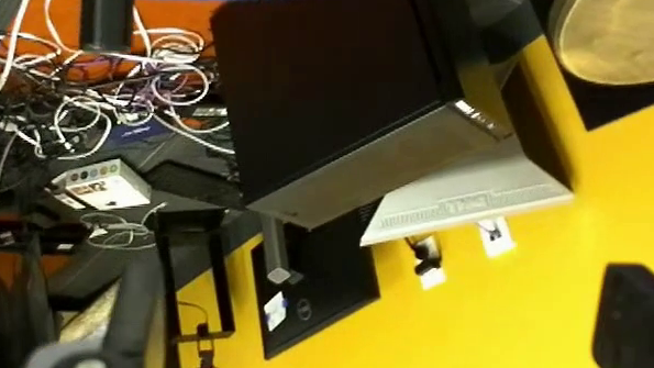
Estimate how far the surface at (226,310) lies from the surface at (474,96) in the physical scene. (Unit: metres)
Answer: 1.65 m
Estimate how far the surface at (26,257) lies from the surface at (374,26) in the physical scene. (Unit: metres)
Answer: 1.41 m
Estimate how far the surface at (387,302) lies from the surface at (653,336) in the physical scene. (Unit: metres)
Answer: 2.14 m
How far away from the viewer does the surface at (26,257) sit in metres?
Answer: 2.35 m
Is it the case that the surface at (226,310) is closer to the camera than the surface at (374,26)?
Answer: no
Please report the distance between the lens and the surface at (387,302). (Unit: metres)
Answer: 2.26 m
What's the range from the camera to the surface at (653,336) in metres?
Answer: 0.15 m
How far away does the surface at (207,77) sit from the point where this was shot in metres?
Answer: 1.97 m
